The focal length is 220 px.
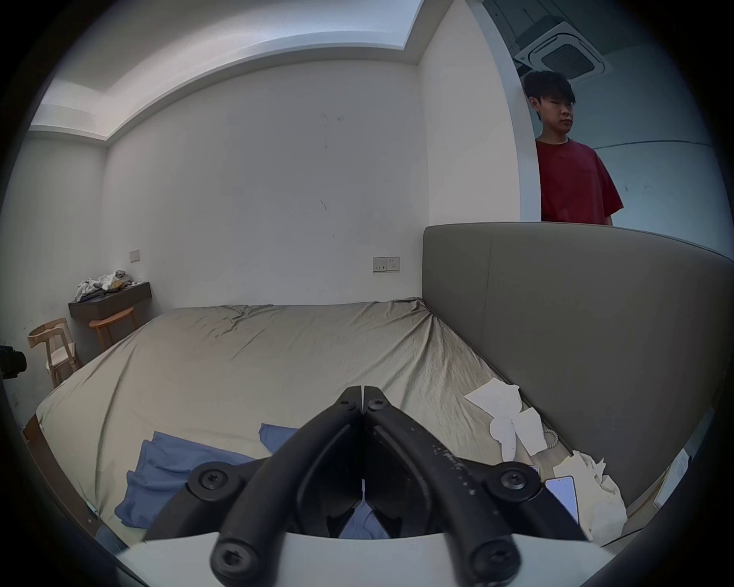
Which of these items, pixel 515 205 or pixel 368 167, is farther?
pixel 368 167

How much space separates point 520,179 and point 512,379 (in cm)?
63.4

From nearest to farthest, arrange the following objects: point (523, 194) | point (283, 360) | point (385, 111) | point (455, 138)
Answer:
1. point (523, 194)
2. point (283, 360)
3. point (455, 138)
4. point (385, 111)

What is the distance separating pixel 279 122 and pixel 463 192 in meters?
1.25

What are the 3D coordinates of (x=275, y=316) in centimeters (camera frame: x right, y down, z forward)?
(-54.7, 13.4, 121.2)

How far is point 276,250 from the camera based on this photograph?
4.304 feet

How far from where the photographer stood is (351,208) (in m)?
1.29

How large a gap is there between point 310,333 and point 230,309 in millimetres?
743

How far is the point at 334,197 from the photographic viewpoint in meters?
1.26

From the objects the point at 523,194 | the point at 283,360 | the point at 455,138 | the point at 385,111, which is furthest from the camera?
the point at 385,111

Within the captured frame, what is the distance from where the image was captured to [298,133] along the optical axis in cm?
111.9

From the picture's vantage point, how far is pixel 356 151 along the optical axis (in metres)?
1.19

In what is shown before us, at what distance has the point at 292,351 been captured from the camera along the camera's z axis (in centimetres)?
83.4

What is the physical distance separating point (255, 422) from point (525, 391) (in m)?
0.75

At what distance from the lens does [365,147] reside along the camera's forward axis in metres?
1.19

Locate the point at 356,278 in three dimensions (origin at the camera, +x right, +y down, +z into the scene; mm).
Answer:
(-72, -99, 1404)

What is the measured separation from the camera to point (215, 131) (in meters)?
1.02

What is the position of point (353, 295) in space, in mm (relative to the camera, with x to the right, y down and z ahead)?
(-91, 13, 1433)

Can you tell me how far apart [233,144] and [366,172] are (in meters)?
0.97

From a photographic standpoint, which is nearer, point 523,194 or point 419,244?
point 523,194

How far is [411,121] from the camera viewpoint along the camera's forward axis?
1.15 meters

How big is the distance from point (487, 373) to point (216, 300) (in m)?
1.70
